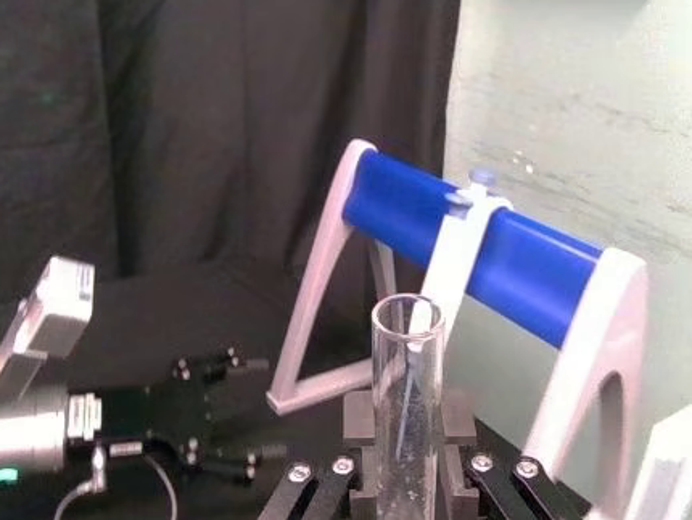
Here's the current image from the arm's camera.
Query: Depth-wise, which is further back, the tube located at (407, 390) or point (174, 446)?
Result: Point (174, 446).
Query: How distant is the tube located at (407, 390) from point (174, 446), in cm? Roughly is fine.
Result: 36 centimeters.
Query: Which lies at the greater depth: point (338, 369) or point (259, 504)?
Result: Point (338, 369).
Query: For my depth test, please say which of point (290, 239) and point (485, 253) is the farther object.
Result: Point (290, 239).
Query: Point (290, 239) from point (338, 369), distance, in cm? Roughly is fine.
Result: 32 centimeters.
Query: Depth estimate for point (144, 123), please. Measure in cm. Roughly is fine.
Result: 82 centimeters.
